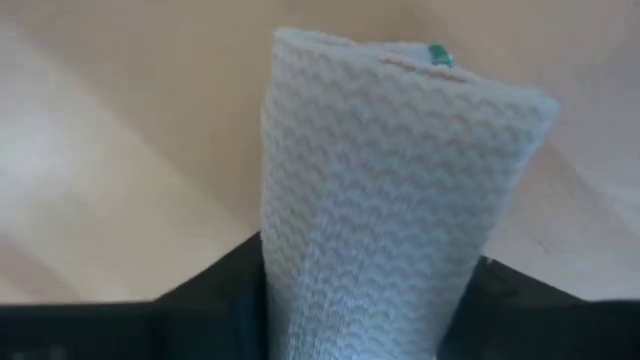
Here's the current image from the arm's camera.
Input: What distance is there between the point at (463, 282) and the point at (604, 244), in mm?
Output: roughly 69 mm
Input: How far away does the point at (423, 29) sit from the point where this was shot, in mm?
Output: The camera is 92 mm from the point at (423, 29).
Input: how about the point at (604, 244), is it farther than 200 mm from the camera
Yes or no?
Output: No.
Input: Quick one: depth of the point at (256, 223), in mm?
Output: Estimated at 128 mm.
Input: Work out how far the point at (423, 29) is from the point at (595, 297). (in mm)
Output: Just about 105 mm.
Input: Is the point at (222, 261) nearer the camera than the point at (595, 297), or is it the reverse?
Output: It's the point at (222, 261).
